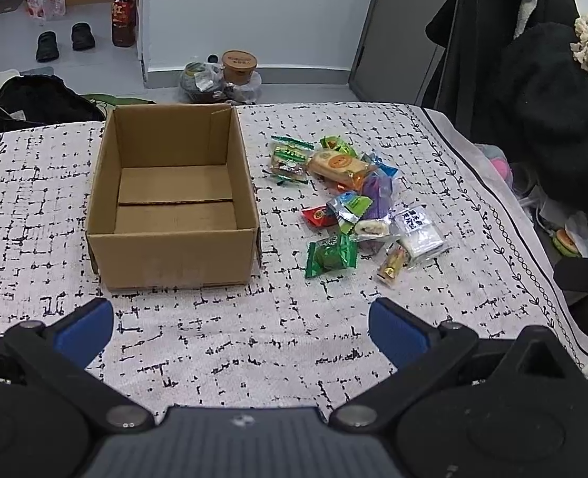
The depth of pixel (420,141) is 640 millimeters.
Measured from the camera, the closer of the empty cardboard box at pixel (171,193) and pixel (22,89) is the empty cardboard box at pixel (171,193).
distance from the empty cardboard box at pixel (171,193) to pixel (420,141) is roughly 425 millimeters
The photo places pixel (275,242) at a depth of 461 millimeters.
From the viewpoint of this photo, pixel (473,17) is 536 millimeters away.
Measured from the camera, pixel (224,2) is 1278 millimeters away.
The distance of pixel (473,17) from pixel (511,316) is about 474 millimeters.
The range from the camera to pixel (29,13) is 1756 millimeters.
